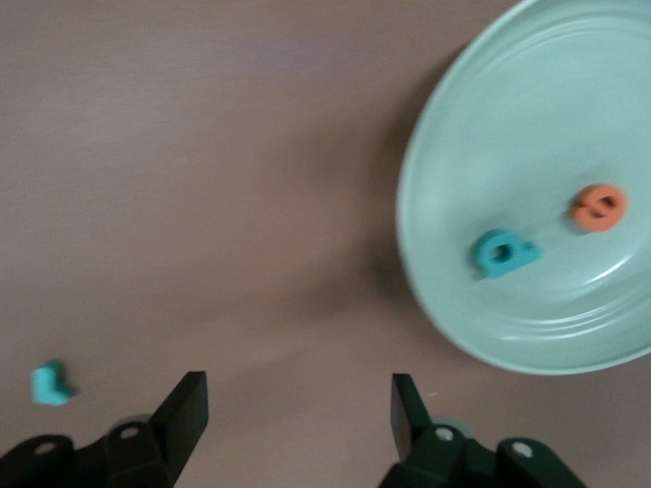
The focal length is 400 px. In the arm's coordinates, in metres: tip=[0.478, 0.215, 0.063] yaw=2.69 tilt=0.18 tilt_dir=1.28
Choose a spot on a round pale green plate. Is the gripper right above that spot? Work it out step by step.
Round pale green plate: pixel (488, 132)
Going straight down, the gripper lands at: (304, 312)
Offset right in the image: about 0.093 m
Offset up in the image: about 0.101 m
Image right, in the arm's axes = (cos(yaw), sin(yaw)) = (cos(2.69), sin(2.69)) = (-0.900, 0.436)
Image up, in the arm's axes = (-sin(yaw), cos(yaw)) = (-0.436, -0.900)
Move = offset right * image right + offset up * image up = 0.093 * (-0.900, 0.436) + 0.101 * (-0.436, -0.900) = (-0.128, -0.050) m
Target = tip + move = (0.478, 0.215) + (-0.128, -0.050) = (0.350, 0.165) m
Length of the move = sqrt((-0.128)^2 + (-0.050)^2) = 0.137 m
Lined up (within 0.02 m)? 0.137 >= 0.02, so no
